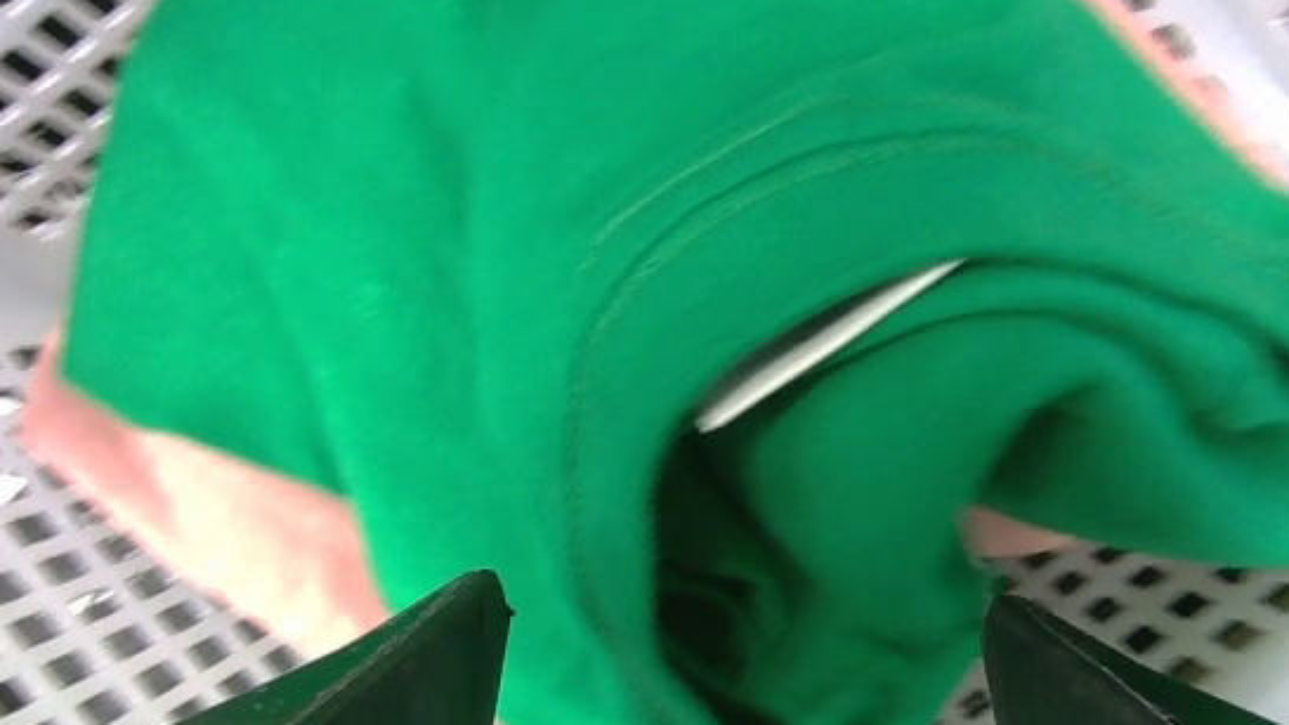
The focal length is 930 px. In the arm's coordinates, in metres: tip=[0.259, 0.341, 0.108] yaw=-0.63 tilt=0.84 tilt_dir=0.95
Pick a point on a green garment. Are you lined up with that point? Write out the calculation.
Green garment: at (461, 194)
Where the gripper would land, going straight down: (735, 614)
Gap right in the image: about -0.044 m
Gap up in the image: about 0.068 m
Image right, in the arm's axes = (cos(yaw), sin(yaw)) = (cos(-0.63), sin(-0.63)) = (0.808, -0.589)
Image up, in the arm's axes = (-sin(yaw), cos(yaw)) = (0.589, 0.808)
Move = gap right * image right + gap up * image up = -0.044 * (0.808, -0.589) + 0.068 * (0.589, 0.808) = (0.004, 0.081) m
Target = tip + move = (0.259, 0.341) + (0.004, 0.081) = (0.263, 0.422) m
Length of the move = sqrt(0.004^2 + 0.081^2) = 0.081 m
Lined up (within 0.02 m)? 0.081 >= 0.02, so no
